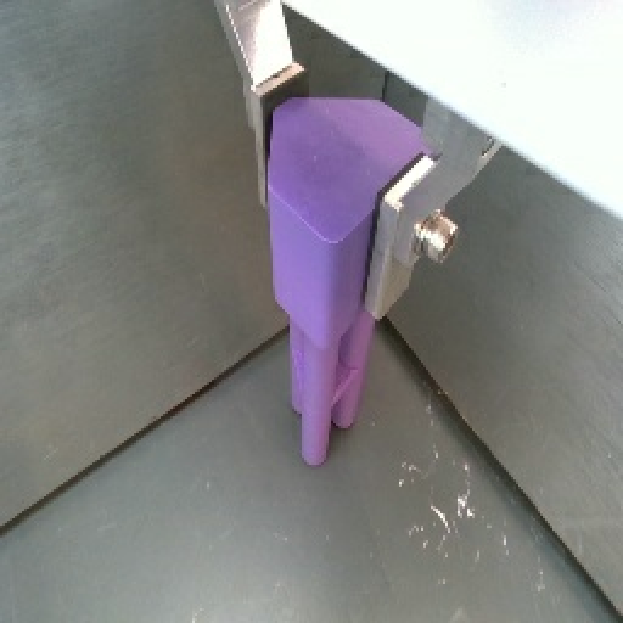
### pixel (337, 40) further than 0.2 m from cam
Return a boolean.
true

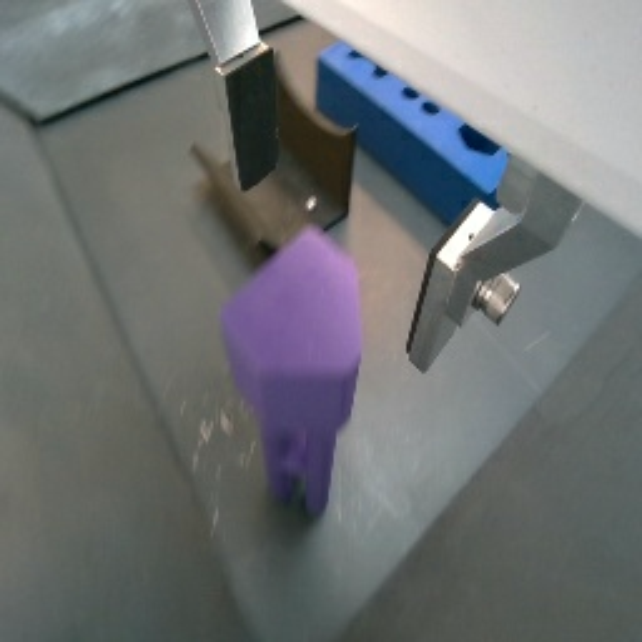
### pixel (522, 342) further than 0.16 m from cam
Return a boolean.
true

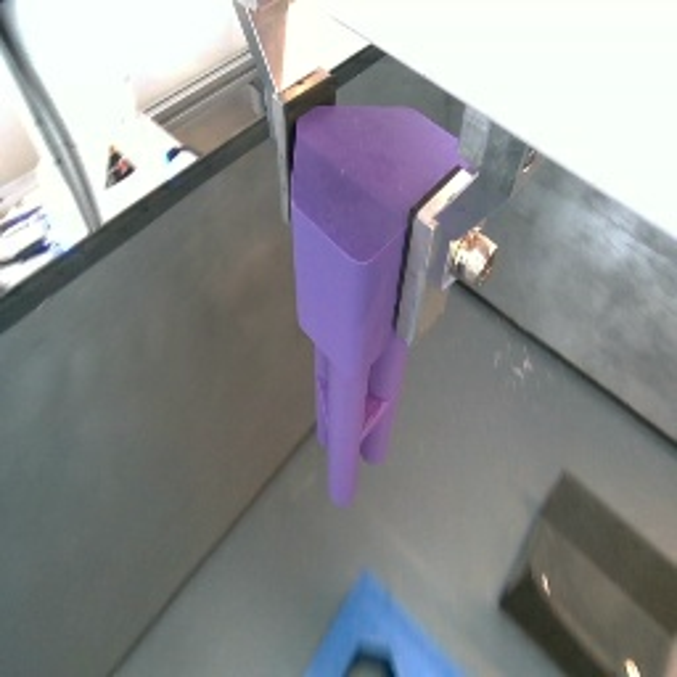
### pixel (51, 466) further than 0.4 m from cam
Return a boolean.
false

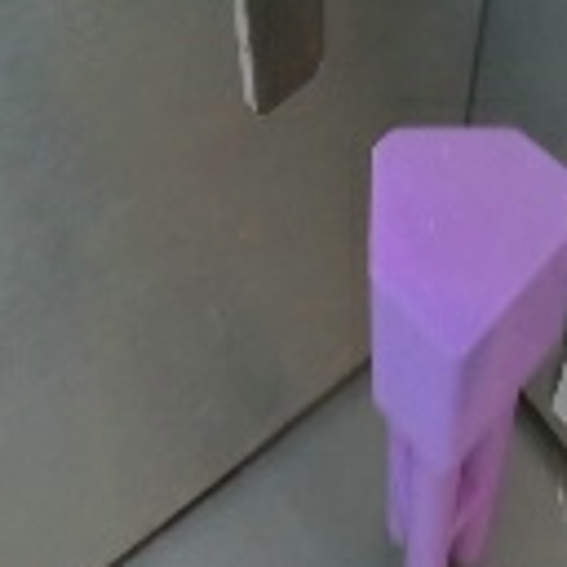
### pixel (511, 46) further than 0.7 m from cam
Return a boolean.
false

